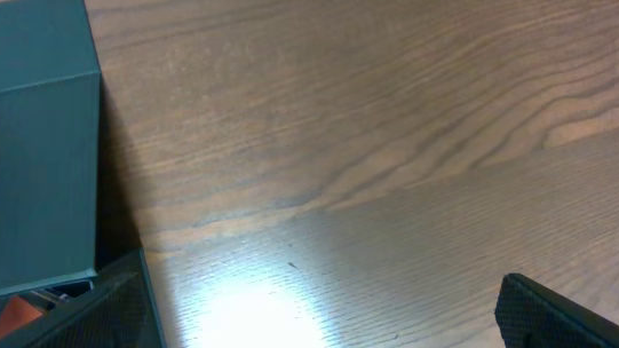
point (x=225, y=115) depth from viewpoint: 0.346 m
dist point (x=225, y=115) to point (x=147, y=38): 0.099 m
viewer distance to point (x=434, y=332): 0.366 m
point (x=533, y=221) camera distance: 0.360 m
